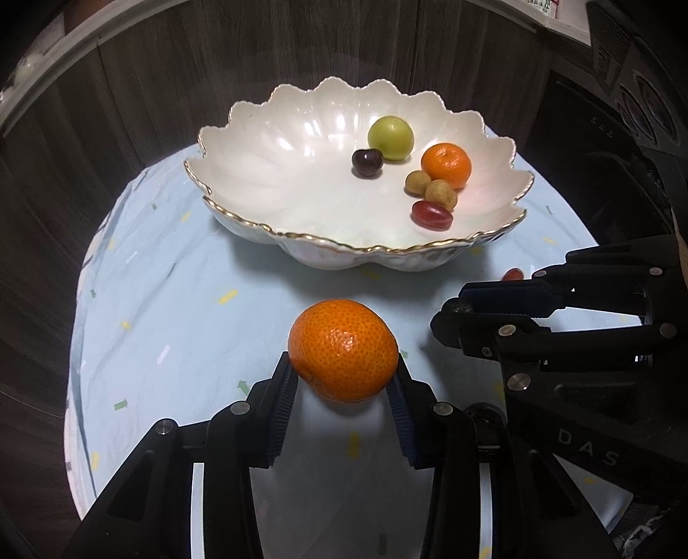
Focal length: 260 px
With depth measured from the camera, does `depth(the small mandarin at (x=342, y=348)) > depth(the dark cherry at (x=366, y=161))` hold?

No

Turn this picture through a half turn: is the cloth at (x=187, y=311) then on the right or left of it?

Right

If you ran a tape measure from the lens to each object, which of the small mandarin at (x=342, y=348) or the dark cherry at (x=366, y=161) would give the smaller reading?

The small mandarin

